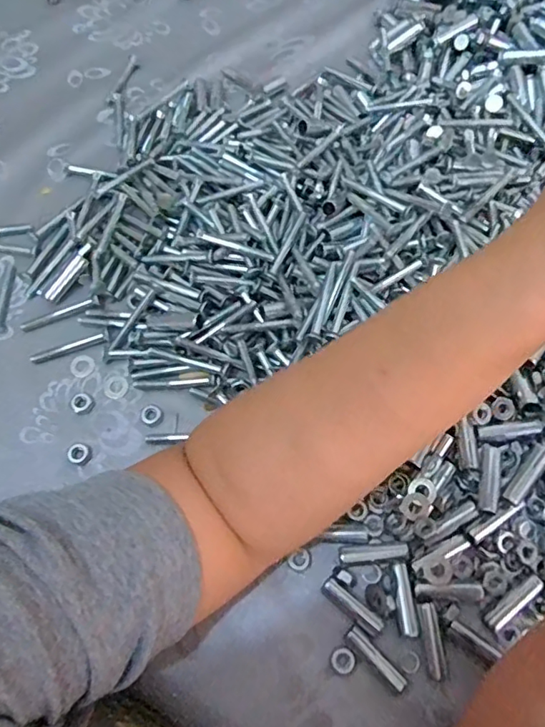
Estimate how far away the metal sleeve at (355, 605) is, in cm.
31.4
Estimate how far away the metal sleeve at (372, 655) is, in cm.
30.3
